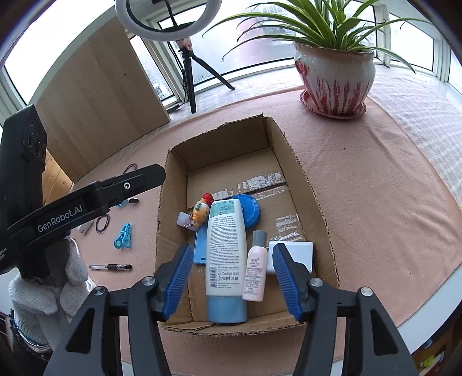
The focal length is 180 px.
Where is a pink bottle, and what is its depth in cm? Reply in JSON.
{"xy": [257, 259], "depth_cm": 16.8}
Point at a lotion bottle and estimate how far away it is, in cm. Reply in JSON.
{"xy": [227, 243], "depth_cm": 18.3}
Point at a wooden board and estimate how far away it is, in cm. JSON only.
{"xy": [100, 102], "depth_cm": 36.9}
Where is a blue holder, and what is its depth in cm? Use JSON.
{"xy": [124, 240], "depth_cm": 26.4}
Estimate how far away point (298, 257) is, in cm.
16.1
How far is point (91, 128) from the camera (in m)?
0.420
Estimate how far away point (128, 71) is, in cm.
33.0
